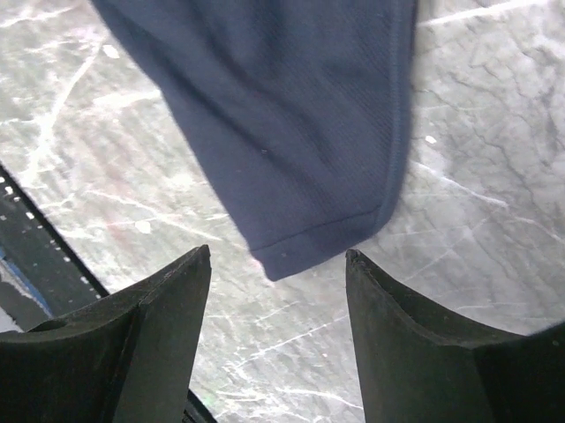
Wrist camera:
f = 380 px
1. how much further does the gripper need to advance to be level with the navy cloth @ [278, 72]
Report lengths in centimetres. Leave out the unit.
7.6
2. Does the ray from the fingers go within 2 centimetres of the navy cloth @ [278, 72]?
No.
